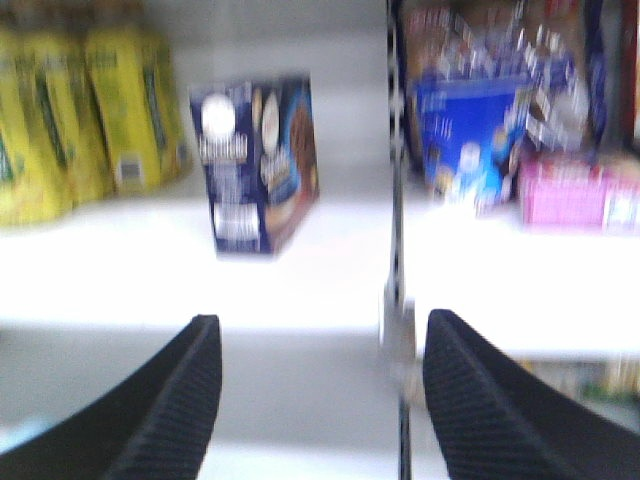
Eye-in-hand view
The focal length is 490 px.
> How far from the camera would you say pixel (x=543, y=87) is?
468 millimetres
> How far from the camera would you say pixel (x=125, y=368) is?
763 millimetres
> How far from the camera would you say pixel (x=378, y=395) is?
660 millimetres
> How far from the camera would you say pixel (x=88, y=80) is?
499 millimetres
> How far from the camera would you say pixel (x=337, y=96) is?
602 millimetres
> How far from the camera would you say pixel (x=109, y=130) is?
521 millimetres
